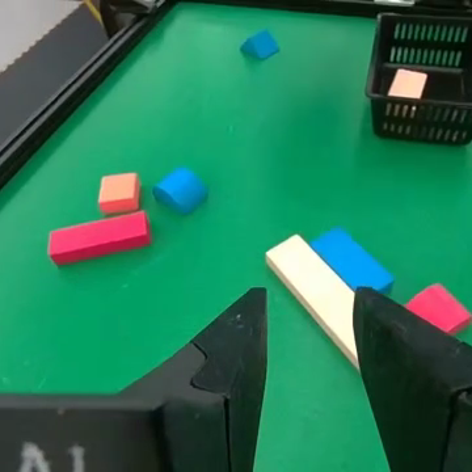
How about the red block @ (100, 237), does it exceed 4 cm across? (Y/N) N
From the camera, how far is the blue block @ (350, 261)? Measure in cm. approx. 30.1 cm
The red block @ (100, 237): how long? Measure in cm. approx. 7.8 cm
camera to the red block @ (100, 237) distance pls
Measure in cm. approx. 32.8 cm
